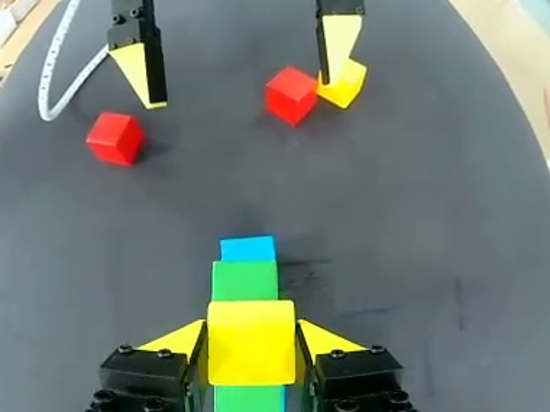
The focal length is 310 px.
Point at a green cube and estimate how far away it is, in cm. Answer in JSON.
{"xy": [235, 281], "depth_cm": 13.5}
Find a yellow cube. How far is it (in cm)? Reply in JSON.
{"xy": [251, 333], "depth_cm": 10.4}
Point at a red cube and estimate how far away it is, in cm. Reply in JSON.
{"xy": [116, 136], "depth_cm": 20.2}
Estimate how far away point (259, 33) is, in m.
0.284
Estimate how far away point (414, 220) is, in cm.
20.6
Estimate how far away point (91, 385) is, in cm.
16.4
